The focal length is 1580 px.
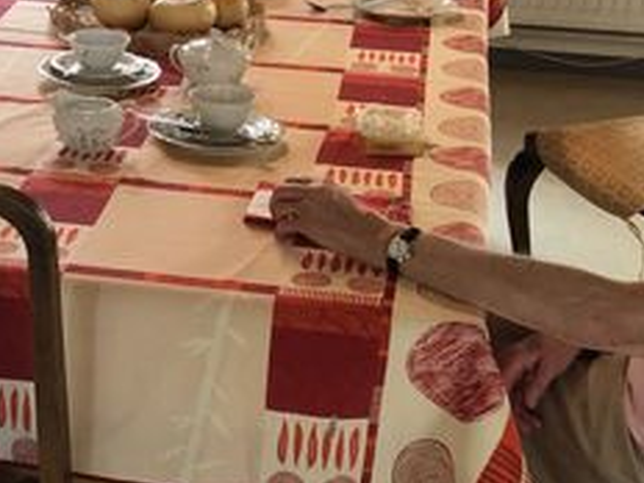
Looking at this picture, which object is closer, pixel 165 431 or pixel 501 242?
pixel 165 431

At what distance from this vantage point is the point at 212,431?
1518mm

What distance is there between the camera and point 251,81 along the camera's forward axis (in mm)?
2060

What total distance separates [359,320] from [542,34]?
329 centimetres

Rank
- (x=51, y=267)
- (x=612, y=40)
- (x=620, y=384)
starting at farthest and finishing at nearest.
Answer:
(x=612, y=40)
(x=620, y=384)
(x=51, y=267)

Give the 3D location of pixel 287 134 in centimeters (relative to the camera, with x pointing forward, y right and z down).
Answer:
(188, -4, -13)

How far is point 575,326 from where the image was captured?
153 cm

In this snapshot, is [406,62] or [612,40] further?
[612,40]

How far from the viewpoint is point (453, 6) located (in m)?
2.41

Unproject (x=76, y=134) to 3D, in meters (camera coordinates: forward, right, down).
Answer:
(1.71, -0.27, -0.12)

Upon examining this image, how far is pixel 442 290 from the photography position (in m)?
1.52

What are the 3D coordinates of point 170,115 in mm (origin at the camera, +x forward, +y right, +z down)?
(1899, -181, -151)

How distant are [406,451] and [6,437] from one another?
0.38 metres

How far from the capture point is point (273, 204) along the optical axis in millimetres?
1611

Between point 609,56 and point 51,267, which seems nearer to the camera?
point 51,267

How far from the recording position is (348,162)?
1813 mm

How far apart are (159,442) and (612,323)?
43 centimetres

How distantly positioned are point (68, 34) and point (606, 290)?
3.10 feet

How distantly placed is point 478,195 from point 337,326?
34 centimetres

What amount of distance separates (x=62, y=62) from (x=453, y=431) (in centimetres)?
80

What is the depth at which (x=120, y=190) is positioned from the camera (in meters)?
1.67

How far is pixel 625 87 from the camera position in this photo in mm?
4488

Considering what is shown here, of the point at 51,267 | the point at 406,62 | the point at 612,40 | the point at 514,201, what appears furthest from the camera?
the point at 612,40
